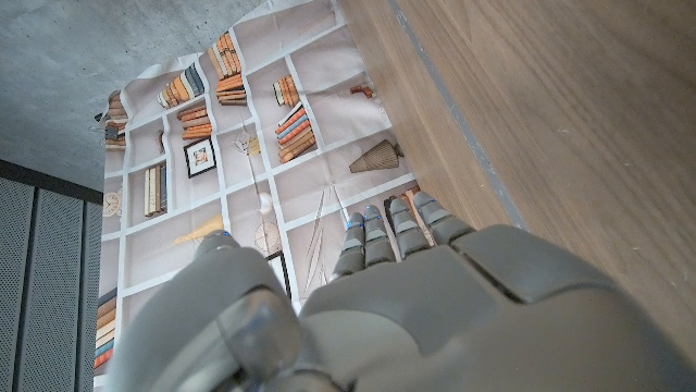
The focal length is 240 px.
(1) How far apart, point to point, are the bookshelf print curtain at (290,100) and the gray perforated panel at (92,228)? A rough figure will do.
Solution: 1363 mm
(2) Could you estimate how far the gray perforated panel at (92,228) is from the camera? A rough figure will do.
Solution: 1283 mm
